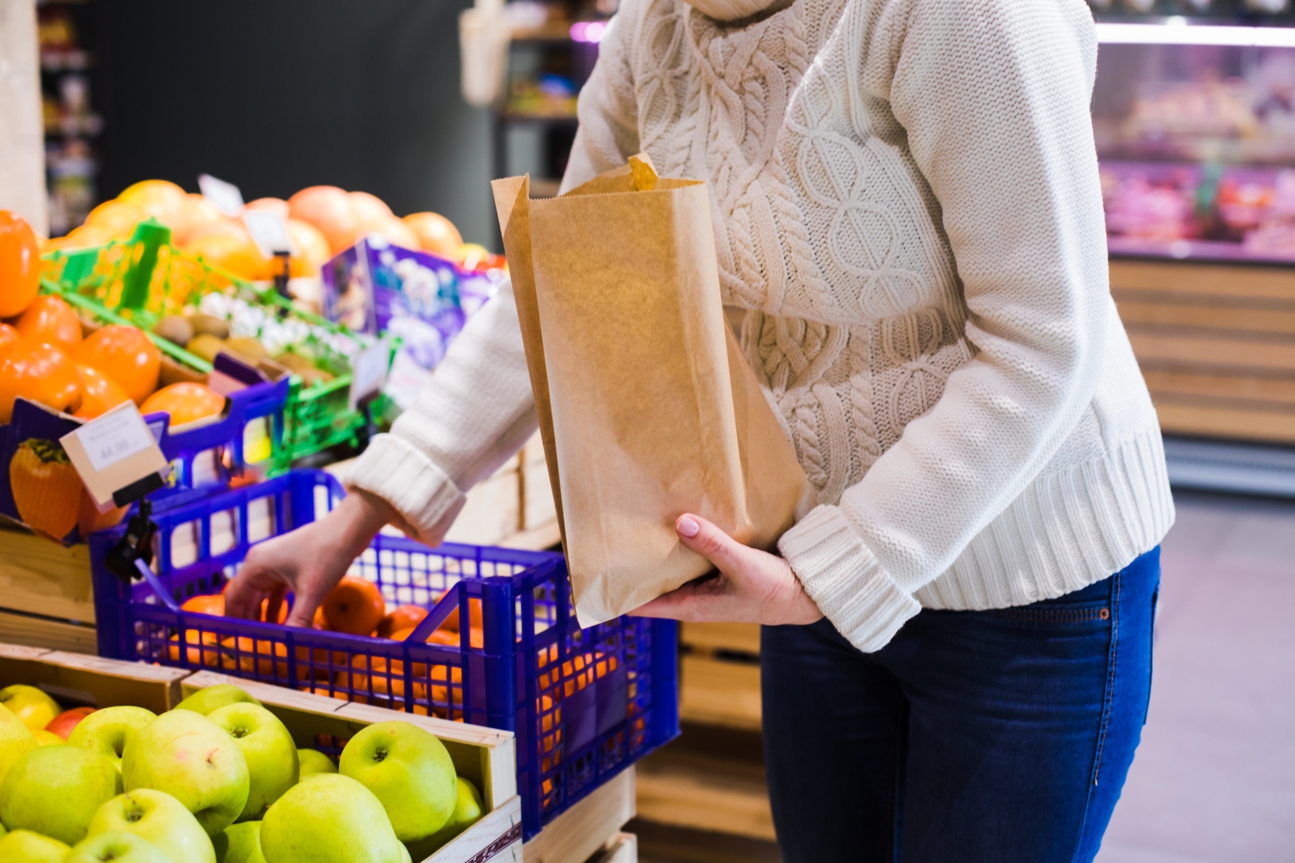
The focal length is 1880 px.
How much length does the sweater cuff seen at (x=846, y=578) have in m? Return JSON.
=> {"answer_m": 0.11}
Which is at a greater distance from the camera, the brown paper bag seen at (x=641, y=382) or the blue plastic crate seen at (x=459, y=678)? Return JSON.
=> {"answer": "blue plastic crate"}
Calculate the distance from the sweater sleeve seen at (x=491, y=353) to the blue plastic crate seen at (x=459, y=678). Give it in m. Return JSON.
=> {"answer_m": 0.28}
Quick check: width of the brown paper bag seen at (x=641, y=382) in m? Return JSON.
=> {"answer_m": 0.15}
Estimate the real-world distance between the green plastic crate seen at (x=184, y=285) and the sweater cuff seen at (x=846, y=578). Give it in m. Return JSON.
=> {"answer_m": 1.24}
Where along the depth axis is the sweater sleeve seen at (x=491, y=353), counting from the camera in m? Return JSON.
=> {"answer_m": 1.60}
